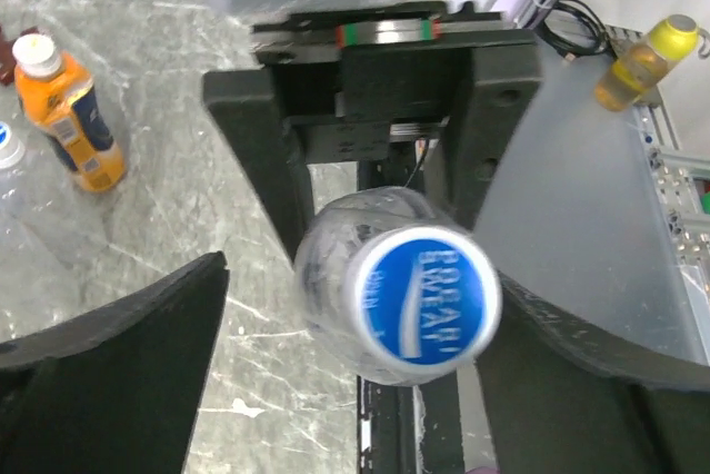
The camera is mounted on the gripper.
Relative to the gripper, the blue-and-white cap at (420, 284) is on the right.
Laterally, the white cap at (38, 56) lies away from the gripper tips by 26.6 cm left.
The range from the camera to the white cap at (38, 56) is 39.1 cm.
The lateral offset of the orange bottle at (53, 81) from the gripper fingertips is 26.7 cm left.
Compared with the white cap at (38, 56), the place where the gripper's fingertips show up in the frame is lower.
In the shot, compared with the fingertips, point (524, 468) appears lower.
